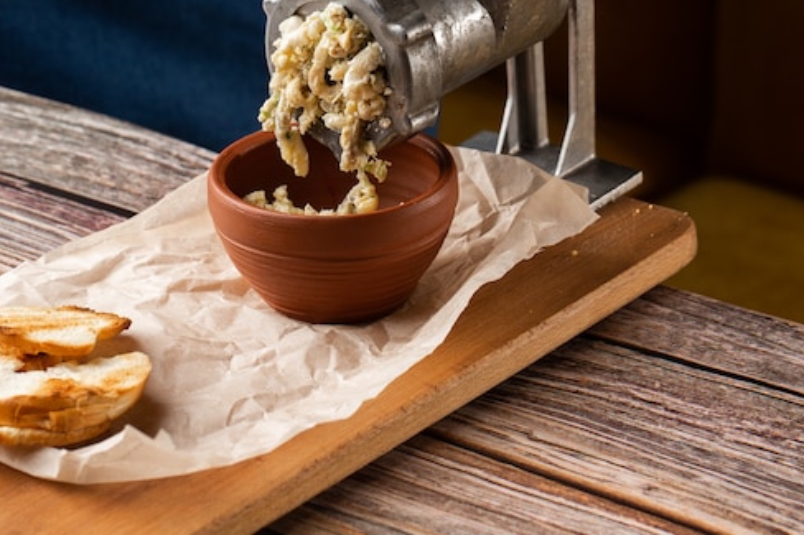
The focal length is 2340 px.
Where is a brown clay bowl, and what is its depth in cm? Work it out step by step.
Location: (333, 244)
Endpoints: (215, 224), (445, 231)
Size in the image = √((445 - 215)² + (231 - 224)²) = 230 px
True size ≈ 10.7 cm
Depth = focal length × true size / size in the image = 2340 × 10.7 / 230 = 108.9 cm
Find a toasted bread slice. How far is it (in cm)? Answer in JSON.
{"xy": [58, 390], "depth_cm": 99.0}
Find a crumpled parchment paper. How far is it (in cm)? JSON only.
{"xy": [239, 339], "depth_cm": 108.9}
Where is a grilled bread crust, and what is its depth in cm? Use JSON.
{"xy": [48, 328], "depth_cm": 103.4}
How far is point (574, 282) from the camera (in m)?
1.132
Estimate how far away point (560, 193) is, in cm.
119.3
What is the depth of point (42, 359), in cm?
102.8
